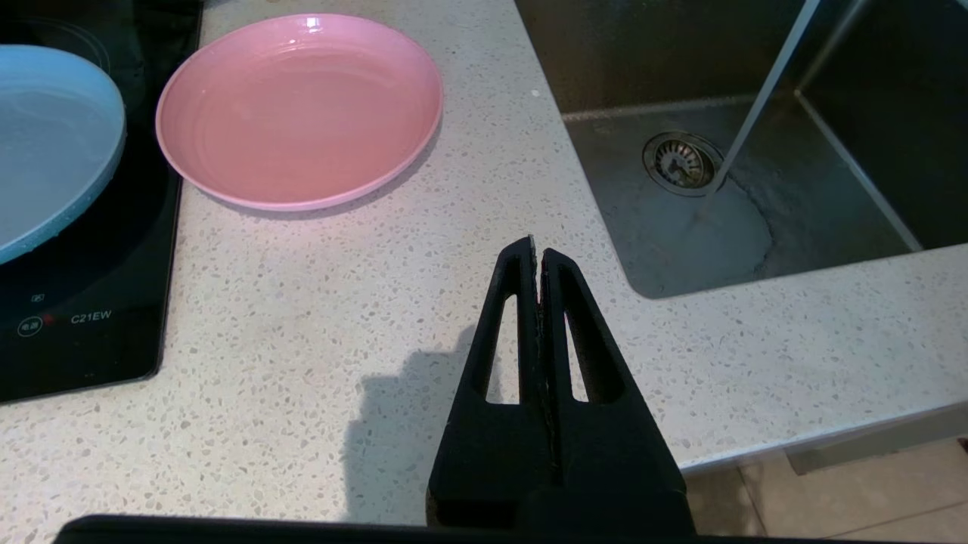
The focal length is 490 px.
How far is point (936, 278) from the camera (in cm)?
32.5
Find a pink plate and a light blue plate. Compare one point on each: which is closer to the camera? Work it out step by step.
Pink plate: at (299, 110), depth ~ 36.4 cm
Light blue plate: at (51, 144), depth ~ 32.7 cm
Depths: 32.7 < 36.4
Closer to the camera: light blue plate
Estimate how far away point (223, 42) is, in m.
0.369
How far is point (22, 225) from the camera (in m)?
0.295
